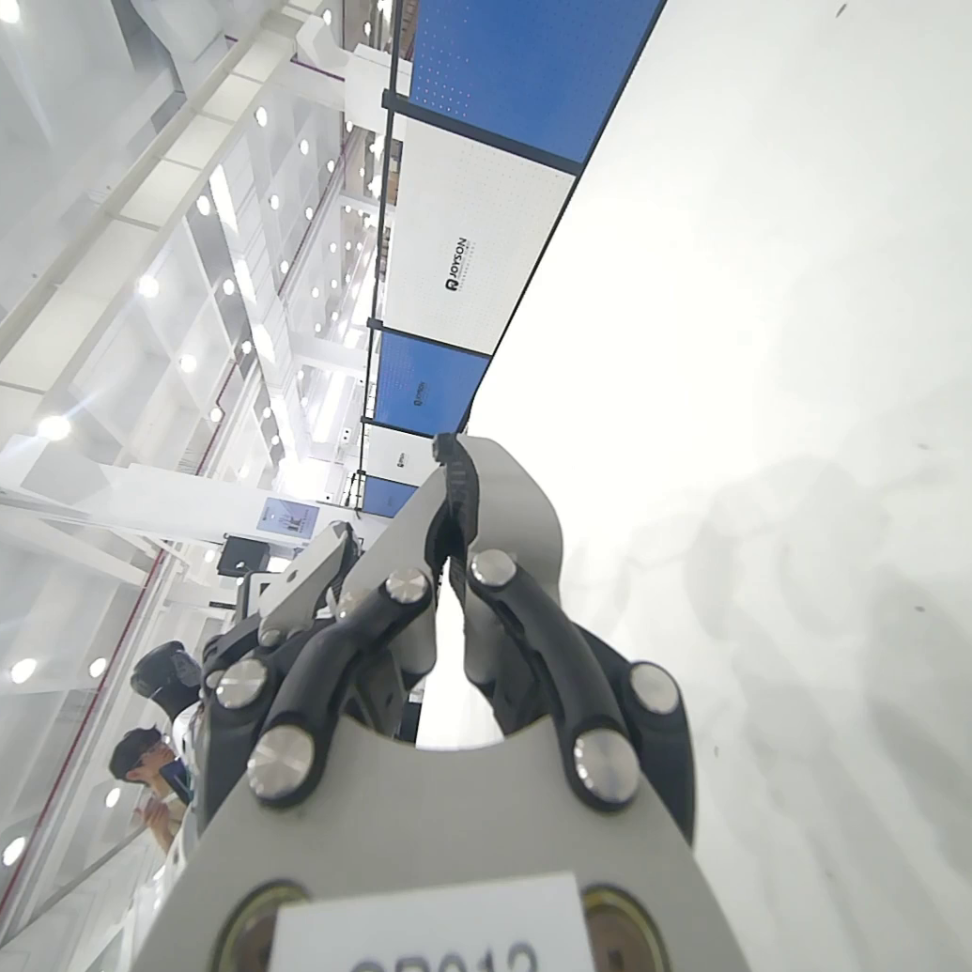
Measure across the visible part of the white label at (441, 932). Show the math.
Real span ≈ 3.2 cm
Edges: (275, 932), (585, 932)
Span in the image = 585 − 275 = 310 px
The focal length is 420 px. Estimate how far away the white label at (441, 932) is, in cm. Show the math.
Depth = focal length × real span / span in the image = 420 × 3.2 / 310 = 4.3 cm
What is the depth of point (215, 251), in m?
4.553
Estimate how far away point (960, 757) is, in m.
0.074
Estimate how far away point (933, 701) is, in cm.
7.9
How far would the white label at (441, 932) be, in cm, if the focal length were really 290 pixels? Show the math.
Depth = focal length × real span / span in the image = 290 × 3.2 / 310 = 3.0 cm
